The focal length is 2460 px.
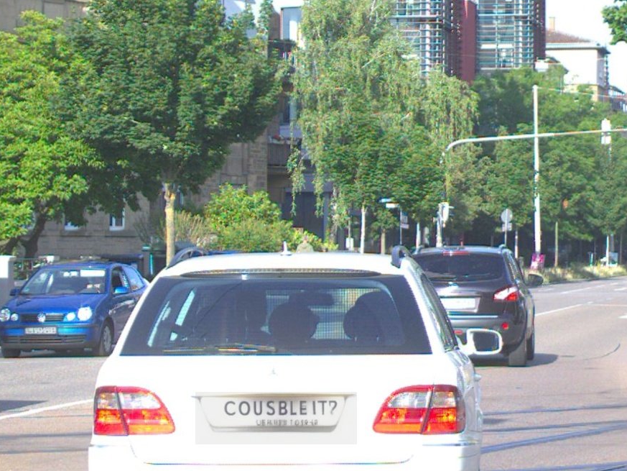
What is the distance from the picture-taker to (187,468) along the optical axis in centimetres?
1021

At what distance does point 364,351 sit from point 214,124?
39807 mm

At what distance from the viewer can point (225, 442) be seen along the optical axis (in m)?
10.3

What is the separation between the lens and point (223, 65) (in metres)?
51.1

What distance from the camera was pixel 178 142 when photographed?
50.4m

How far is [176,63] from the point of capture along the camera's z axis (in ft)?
164

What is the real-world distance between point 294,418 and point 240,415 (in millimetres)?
717

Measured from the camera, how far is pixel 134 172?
5699cm

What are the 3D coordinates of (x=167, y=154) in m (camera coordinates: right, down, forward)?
(-3.19, -1.74, 53.93)

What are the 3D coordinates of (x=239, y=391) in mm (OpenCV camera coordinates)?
(-307, 642, 10199)

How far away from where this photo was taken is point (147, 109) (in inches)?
1985

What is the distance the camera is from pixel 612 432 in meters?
21.2

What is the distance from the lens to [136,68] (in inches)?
1973

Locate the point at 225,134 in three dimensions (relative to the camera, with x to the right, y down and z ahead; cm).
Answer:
(-184, -208, 5128)
